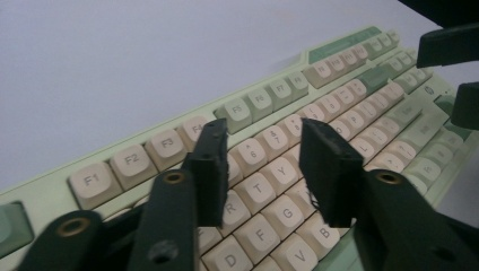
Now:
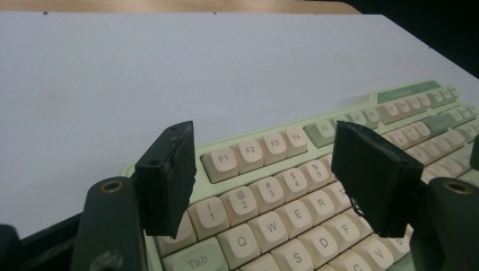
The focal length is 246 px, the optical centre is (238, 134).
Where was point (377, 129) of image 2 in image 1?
[308, 96]
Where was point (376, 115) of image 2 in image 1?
[303, 81]
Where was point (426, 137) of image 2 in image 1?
[362, 96]
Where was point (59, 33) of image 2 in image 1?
out of view
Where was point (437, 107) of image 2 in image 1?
[377, 58]
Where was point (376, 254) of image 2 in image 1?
[297, 260]
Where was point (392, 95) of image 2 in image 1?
[326, 51]
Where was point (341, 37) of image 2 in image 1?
out of view
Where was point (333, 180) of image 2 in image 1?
[249, 174]
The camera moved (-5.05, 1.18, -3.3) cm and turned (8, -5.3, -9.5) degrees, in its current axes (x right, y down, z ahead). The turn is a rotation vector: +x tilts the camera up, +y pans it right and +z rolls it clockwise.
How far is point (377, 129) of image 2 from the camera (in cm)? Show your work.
Same point in image 1: (308, 96)
Lens distortion: small
With the camera's turn undone = (308, 96) rotated by (-8, 5.3, 9.5) degrees = (335, 144)
Shift in x = 335 - 377 = -42 px
Pixels from centre = 335 - 238 = 97 px
Depth = (focal length * move right - pixels from centre * move ahead) / shift = (246 * (-5.05) - 97 * (-3.3)) / (-42) = (-1242.3 - (-320.1)) / (-42) = -922.2 / (-42) = 22.0 cm
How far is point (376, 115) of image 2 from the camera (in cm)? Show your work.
Same point in image 1: (303, 81)
Lens distortion: small
With the camera's turn undone = (303, 81) rotated by (-8, 5.3, 9.5) degrees = (332, 128)
Shift in x = 332 - 376 = -44 px
Pixels from centre = 332 - 238 = 94 px
Depth = (focal length * move right - pixels from centre * move ahead) / shift = (246 * (-5.05) - 94 * (-3.3)) / (-44) = (-1242.3 - (-310.2)) / (-44) = -932.1 / (-44) = 21.2 cm
